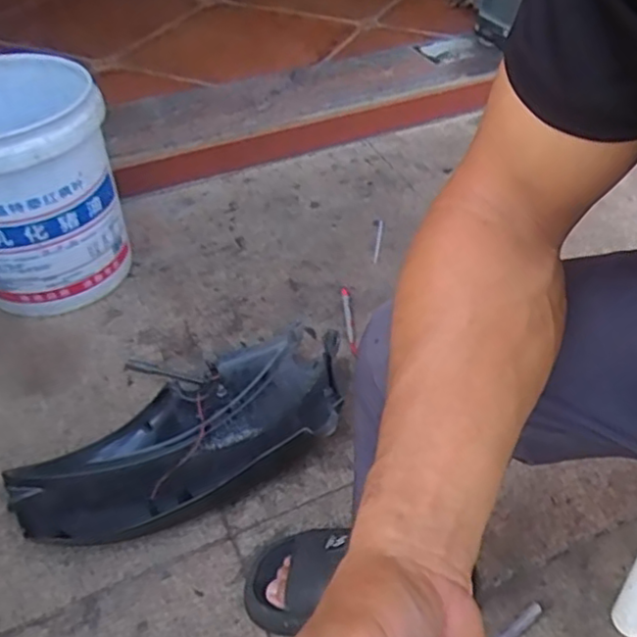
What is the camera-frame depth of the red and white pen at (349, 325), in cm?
106.8
